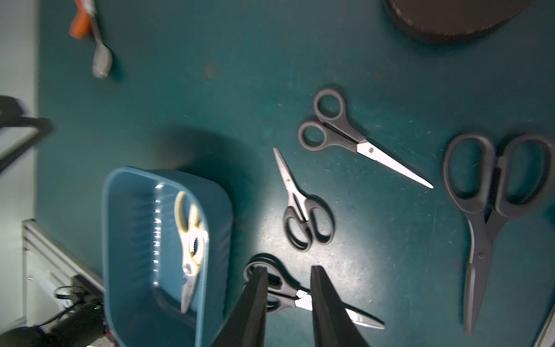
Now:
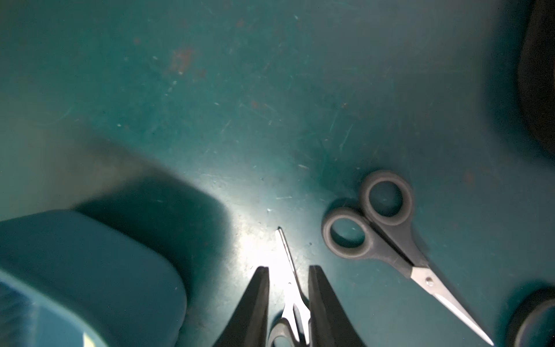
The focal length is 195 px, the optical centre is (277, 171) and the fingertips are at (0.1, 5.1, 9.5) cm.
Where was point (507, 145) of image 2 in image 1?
[397, 46]
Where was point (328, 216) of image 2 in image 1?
[299, 128]
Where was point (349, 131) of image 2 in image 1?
[300, 73]
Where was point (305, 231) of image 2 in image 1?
[290, 144]
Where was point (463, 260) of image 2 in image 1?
[392, 131]
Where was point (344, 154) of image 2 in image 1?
[301, 88]
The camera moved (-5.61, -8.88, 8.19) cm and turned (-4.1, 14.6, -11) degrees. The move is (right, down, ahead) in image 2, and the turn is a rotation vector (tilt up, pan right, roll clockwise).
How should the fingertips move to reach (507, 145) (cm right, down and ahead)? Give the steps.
Same point in image 1: (397, 46)
Lens distortion: small
Without the rotation = (397, 46) rotated by (4.1, -14.6, 11) degrees = (360, 62)
Shift in x = 360 - 507 = -147 px
Pixels from centre = 360 - 277 = 83 px
Depth = (focal length * move right - pixels from centre * move ahead) / shift = (195 * (-5.61) - 83 * 8.19) / (-147) = (-1093.95 - 679.77) / (-147) = -1773.72 / (-147) = 12.1 cm
Right of the camera = (x - centre x) * depth / focal length = (507 - 277) * 12.1 / 195 = 14.3 cm
Down from the camera = (y - centre y) * depth / focal length = (145 - 171) * 12.1 / 195 = -1.6 cm
From the fingertips = (right, down, depth) - fingertips = (14.3, -1.6, 12.1) - (0.1, 5.1, 9.5) = (14.2, -6.7, 2.6) cm
Between the fingers? no
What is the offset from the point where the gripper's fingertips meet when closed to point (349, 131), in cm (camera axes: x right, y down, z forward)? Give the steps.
Same point in image 1: (300, 73)
Lens distortion: small
Without the rotation = (300, 73) rotated by (4.1, -14.6, 11) degrees = (271, 58)
Shift in x = 271 - 349 = -78 px
Pixels from centre = 271 - 277 = -6 px
Depth = (focal length * move right - pixels from centre * move ahead) / shift = (195 * (-5.61) - (-6) * 8.19) / (-78) = (-1093.95 - (-49.14)) / (-78) = -1044.81 / (-78) = 13.4 cm
Right of the camera = (x - centre x) * depth / focal length = (349 - 277) * 13.4 / 195 = 4.9 cm
Down from the camera = (y - centre y) * depth / focal length = (131 - 171) * 13.4 / 195 = -2.7 cm
From the fingertips = (right, down, depth) - fingertips = (4.9, -2.7, 13.4) - (0.1, 5.1, 9.5) = (4.8, -7.8, 3.9) cm
Between the fingers? no
